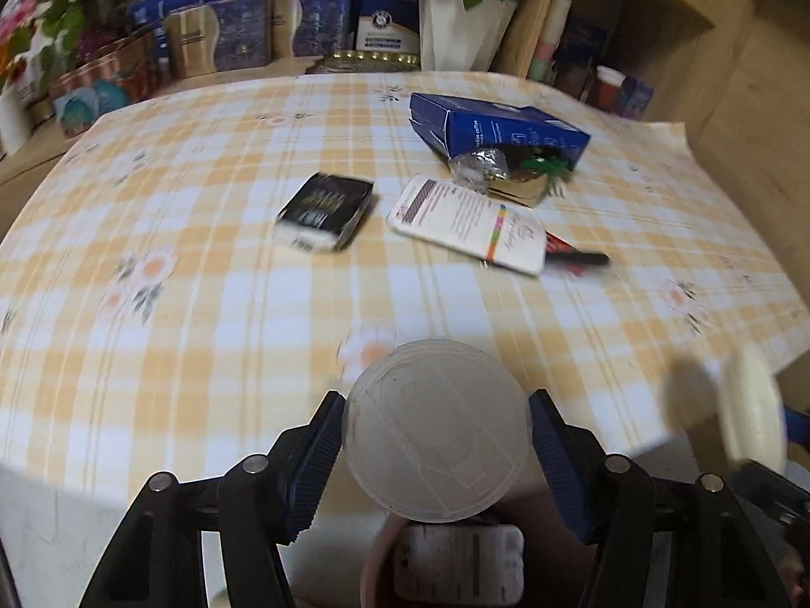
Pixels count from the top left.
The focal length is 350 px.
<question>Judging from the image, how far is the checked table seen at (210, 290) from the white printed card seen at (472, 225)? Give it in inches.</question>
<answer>7.0</answer>
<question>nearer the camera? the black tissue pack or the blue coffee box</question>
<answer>black tissue pack</answer>
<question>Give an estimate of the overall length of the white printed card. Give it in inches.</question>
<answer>4.3</answer>
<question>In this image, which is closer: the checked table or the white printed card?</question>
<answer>checked table</answer>
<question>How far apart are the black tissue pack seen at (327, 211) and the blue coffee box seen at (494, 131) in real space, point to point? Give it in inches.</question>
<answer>5.7</answer>
